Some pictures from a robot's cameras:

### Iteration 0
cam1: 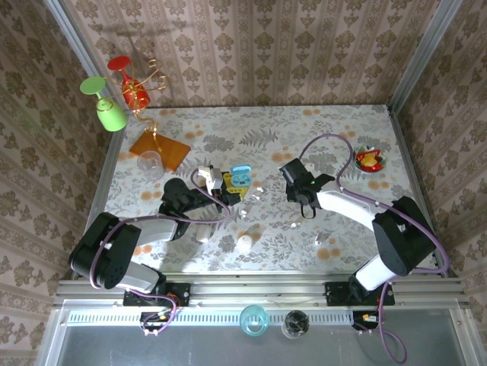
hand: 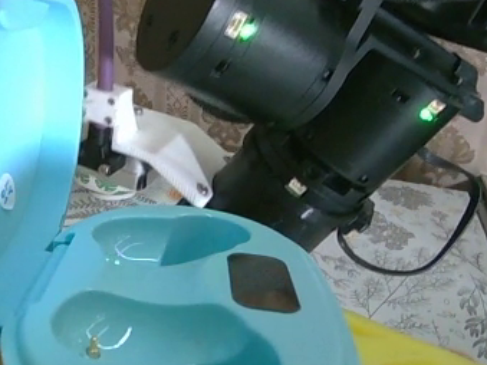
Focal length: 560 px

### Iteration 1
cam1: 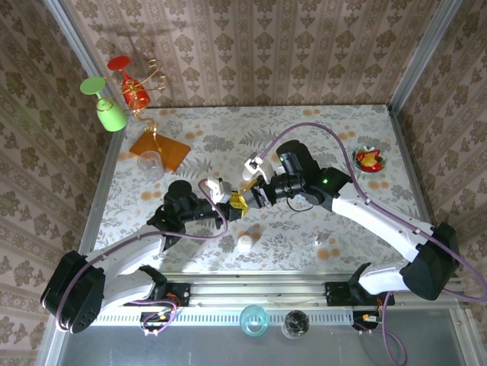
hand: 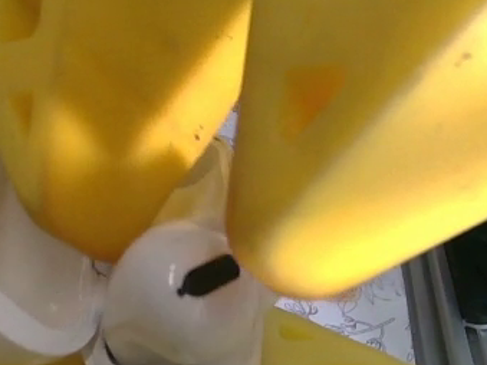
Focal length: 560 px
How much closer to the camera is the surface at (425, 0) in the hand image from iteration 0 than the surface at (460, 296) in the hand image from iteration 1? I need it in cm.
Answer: 22.2 centimeters
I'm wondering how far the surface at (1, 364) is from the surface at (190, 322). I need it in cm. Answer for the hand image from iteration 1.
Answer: 2.0 centimeters
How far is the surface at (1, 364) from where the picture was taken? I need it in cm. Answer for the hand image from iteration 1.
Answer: 5.6 centimeters
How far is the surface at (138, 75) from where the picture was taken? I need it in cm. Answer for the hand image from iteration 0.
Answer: 76.3 centimeters
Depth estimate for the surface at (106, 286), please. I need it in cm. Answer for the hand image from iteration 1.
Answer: 6.3 centimeters
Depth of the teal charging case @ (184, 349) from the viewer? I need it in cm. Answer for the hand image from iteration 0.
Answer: 6.7 centimeters
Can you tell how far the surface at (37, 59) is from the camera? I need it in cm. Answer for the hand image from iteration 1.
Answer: 6.1 centimeters
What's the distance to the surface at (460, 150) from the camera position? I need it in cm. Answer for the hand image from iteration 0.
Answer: 72.9 centimeters
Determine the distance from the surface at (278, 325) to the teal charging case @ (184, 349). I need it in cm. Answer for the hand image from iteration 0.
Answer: 1.1 centimeters
